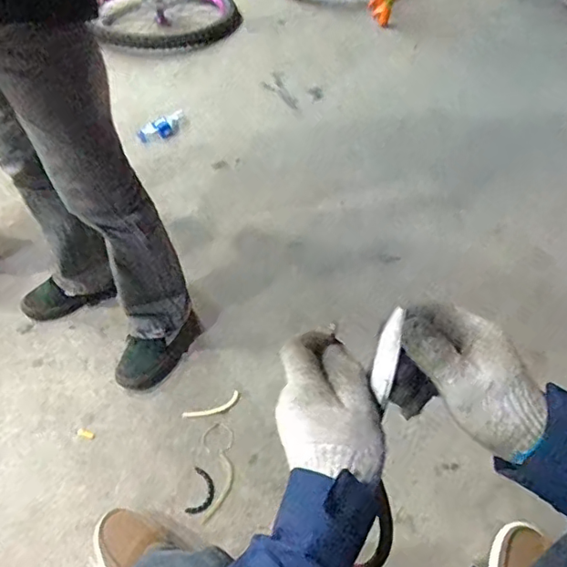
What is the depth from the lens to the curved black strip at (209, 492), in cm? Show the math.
Opposite edges: (202, 468), (191, 515)
Physical size across the line of sight ≈ 8.7 cm
Size in the image = √((202 - 191)² + (515 - 468)²) = 48 px
Focal length ≈ 540 px
Distance = focal length × physical size / size in the image = 540 × 8.7 / 48 = 97.9 cm
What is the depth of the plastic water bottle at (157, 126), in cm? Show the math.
Opposite edges: (137, 134), (184, 116)
Physical size across the line of sight ≈ 16.7 cm
Size in the image = √((184 - 137)² + (134 - 116)²) = 50 px
Distance = focal length × physical size / size in the image = 540 × 16.7 / 50 = 180.4 cm
